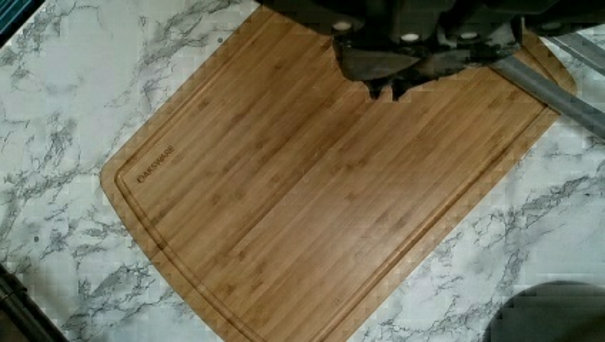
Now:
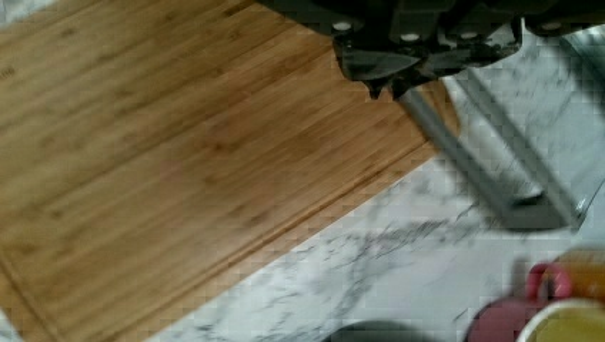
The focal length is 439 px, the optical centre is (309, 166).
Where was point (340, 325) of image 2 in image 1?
[510, 295]
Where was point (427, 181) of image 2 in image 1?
[556, 144]
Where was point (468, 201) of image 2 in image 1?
[603, 152]
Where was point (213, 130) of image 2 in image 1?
[342, 152]
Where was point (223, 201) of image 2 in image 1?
[369, 212]
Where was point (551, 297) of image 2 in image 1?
out of view
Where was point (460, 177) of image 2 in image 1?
[588, 132]
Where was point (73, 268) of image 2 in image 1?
[265, 296]
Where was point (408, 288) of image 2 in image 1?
[565, 249]
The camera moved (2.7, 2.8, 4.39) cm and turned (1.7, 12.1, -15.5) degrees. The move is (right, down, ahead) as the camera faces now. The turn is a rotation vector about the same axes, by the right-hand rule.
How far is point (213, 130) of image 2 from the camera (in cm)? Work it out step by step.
Same point in image 1: (342, 152)
Lens distortion: small
With the camera's turn undone = (342, 152) rotated by (-1.7, -12.1, 15.5) degrees = (251, 162)
Parallax in x = 251 - 213 = 38 px
Pixels from centre = 251 - 309 = -58 px
Depth = (focal length * move right - pixels from centre * move ahead) / parallax = (439 * 2.7 - (-58) * 4.39) / 38 = (1185.3 - (-254.62)) / 38 = 1439.92 / 38 = 37.9 cm
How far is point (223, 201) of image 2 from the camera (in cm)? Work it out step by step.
Same point in image 1: (369, 212)
Lens distortion: small
With the camera's turn undone = (369, 212) rotated by (-1.7, -12.1, 15.5) degrees = (261, 227)
Parallax in x = 261 - 223 = 38 px
Pixels from centre = 261 - 309 = -48 px
Depth = (focal length * move right - pixels from centre * move ahead) / parallax = (439 * 2.7 - (-48) * 4.39) / 38 = (1185.3 - (-210.72)) / 38 = 1396.02 / 38 = 36.7 cm
